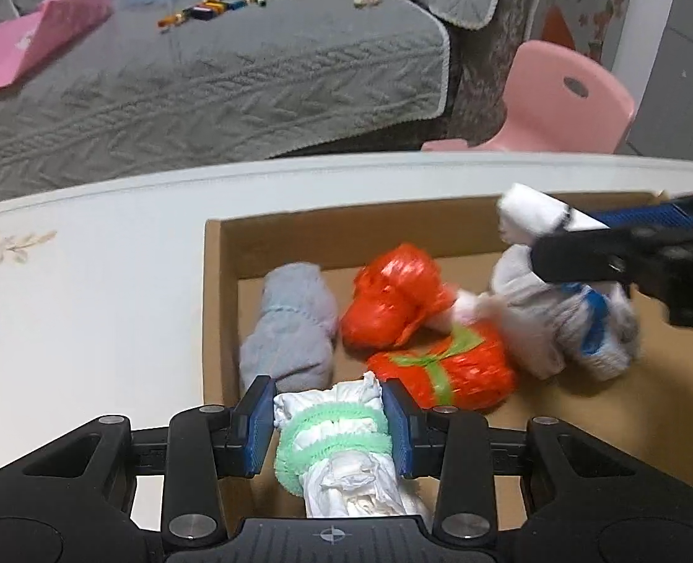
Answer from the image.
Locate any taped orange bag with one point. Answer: (450, 369)
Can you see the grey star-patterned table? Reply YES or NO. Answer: NO
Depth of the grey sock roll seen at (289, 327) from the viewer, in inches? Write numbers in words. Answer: eight inches
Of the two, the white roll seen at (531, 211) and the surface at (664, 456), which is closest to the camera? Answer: the white roll seen at (531, 211)
